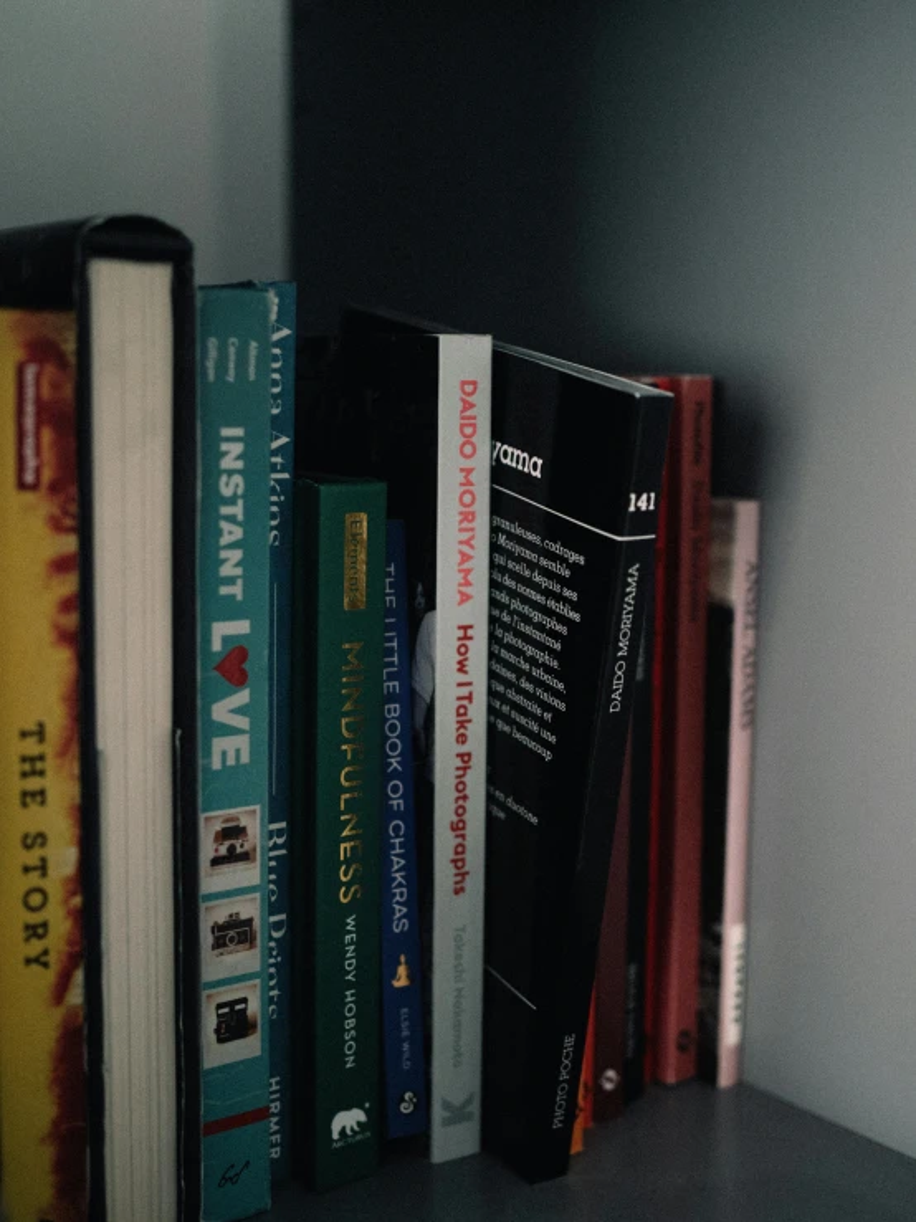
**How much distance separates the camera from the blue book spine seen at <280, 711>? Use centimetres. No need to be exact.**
48

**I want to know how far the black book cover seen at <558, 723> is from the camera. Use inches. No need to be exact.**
19

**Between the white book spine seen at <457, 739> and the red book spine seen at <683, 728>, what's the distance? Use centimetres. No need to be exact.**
7

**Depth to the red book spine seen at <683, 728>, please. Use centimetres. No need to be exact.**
53

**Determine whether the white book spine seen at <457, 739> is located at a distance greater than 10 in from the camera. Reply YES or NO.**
YES

